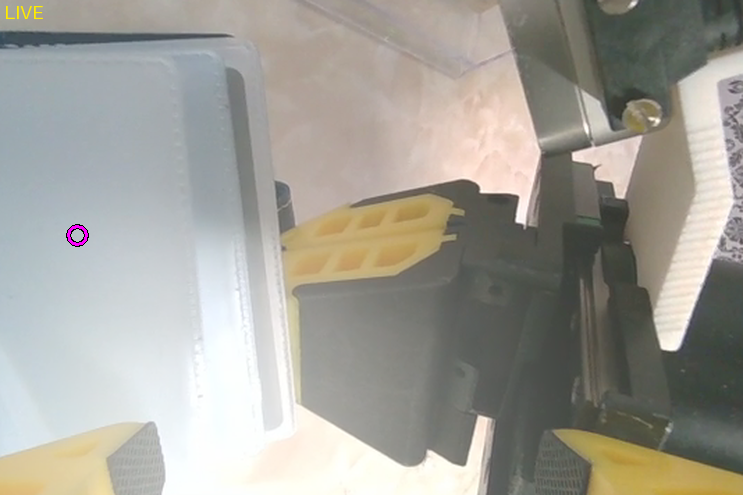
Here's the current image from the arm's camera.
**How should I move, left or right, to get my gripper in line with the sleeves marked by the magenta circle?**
left

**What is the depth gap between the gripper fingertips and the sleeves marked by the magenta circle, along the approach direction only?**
31mm

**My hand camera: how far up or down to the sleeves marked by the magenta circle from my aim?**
up 27mm

